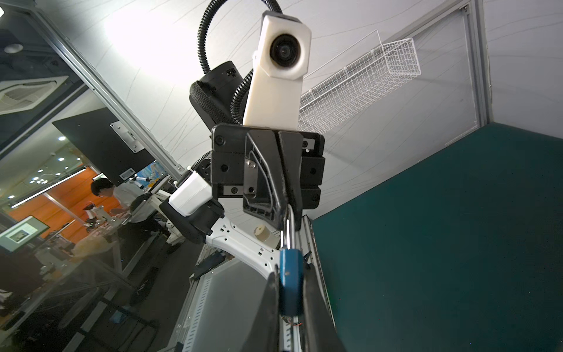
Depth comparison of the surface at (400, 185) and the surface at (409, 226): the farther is the surface at (400, 185).
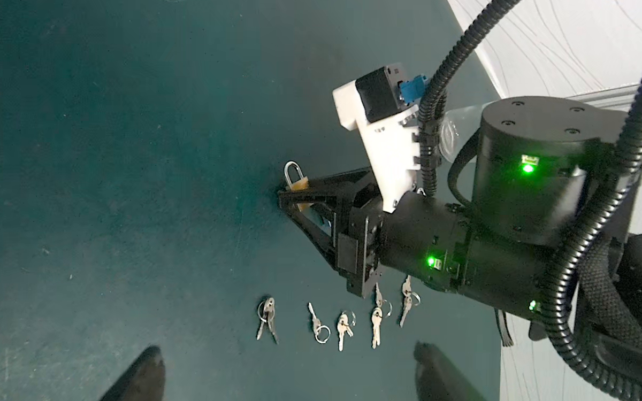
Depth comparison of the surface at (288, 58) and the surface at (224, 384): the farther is the surface at (288, 58).
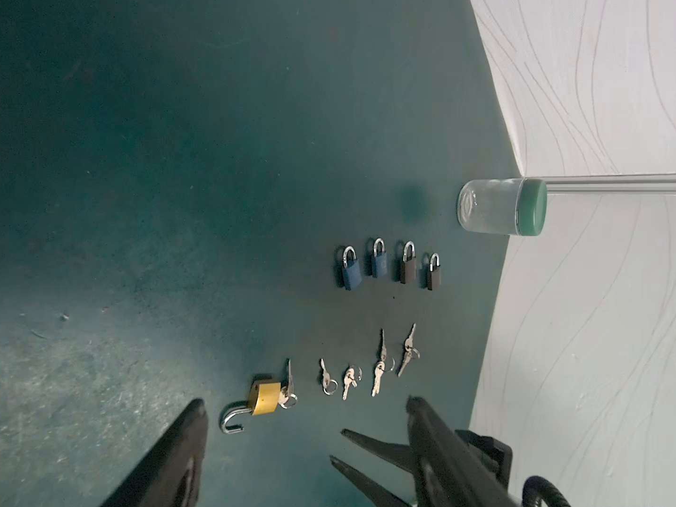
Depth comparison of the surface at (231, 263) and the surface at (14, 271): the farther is the surface at (231, 263).
